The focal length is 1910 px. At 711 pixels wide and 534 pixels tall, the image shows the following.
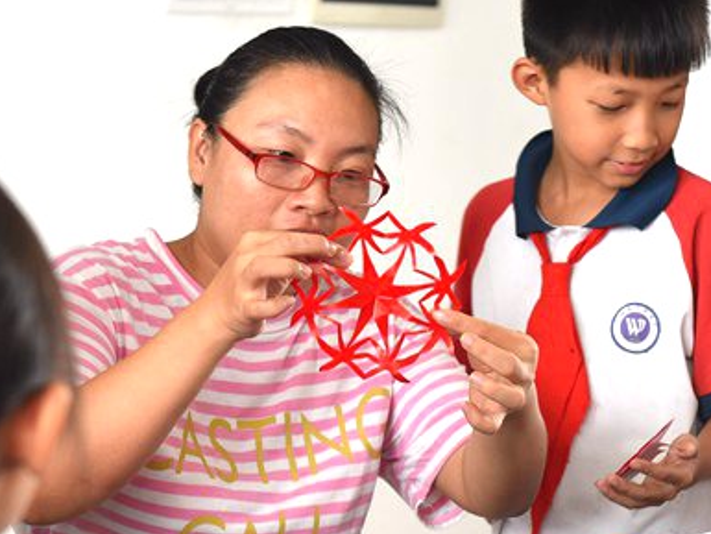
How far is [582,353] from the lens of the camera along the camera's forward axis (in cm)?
263

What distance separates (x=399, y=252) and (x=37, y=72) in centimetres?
202

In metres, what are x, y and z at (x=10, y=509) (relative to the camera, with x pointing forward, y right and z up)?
(1.10, -0.20, -0.14)

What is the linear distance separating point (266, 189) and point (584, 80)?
2.00 feet

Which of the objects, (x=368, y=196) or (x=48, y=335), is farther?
(x=368, y=196)

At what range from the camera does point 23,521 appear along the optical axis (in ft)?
7.18

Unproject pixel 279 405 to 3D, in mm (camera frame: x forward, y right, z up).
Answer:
(2293, -90, -166)

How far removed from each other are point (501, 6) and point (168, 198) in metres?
1.15

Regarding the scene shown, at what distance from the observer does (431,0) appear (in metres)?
4.77

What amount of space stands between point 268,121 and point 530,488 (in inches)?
21.9

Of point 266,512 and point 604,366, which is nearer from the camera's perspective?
point 266,512

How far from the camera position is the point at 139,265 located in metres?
2.28

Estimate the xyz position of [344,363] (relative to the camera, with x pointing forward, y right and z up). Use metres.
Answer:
(2.32, -0.01, -0.12)

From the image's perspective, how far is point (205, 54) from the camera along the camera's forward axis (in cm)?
435

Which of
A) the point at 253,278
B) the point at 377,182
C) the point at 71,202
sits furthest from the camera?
the point at 71,202

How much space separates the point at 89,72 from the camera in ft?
13.6

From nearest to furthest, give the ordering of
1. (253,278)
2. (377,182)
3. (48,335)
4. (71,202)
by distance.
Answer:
(48,335), (253,278), (377,182), (71,202)

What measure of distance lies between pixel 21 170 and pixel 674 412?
74.6 inches

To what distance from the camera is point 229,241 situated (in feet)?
7.37

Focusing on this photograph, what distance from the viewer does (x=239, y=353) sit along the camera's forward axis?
2287 millimetres

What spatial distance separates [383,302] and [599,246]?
0.56 m

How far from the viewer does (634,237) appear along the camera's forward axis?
2.65 meters

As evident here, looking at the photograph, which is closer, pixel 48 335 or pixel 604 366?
pixel 48 335
